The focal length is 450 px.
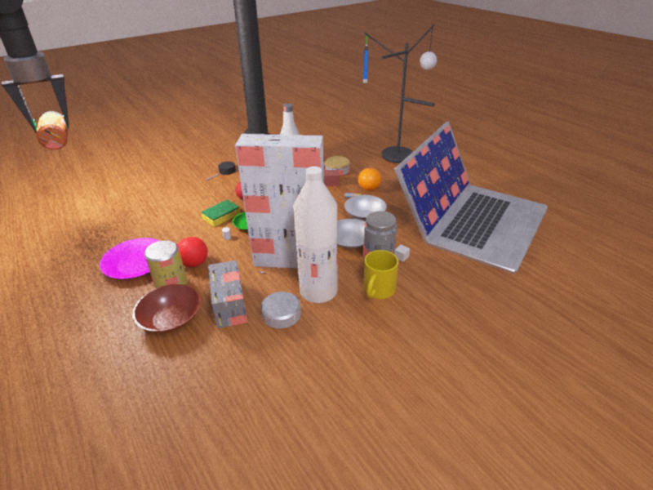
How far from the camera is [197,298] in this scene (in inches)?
39.17

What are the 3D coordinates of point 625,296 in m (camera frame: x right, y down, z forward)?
(0.675, 0.115, 1.017)

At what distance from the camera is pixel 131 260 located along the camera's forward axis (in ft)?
3.771

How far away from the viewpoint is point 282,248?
108.3 centimetres

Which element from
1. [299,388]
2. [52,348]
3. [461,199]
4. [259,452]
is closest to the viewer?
[259,452]

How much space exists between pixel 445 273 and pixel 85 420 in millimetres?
809

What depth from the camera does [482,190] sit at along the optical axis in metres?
1.373

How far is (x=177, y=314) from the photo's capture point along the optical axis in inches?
39.07

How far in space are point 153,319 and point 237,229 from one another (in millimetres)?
368

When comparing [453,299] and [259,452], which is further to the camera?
[453,299]

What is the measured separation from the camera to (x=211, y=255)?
3.824ft

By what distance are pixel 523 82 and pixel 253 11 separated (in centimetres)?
153.3

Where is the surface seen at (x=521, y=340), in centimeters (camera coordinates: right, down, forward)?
(39.9, 19.6, 92.0)

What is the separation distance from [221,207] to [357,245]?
426 mm

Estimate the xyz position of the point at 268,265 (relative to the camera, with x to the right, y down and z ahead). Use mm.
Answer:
(-143, 50, 1119)

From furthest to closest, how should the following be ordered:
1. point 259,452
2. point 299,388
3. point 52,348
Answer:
point 52,348
point 299,388
point 259,452

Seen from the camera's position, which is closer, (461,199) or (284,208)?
(284,208)

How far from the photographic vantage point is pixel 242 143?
3.065ft

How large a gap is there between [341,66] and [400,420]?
2128 mm

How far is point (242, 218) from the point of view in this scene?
1286mm

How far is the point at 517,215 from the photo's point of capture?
4.144 ft

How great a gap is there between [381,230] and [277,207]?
0.244m
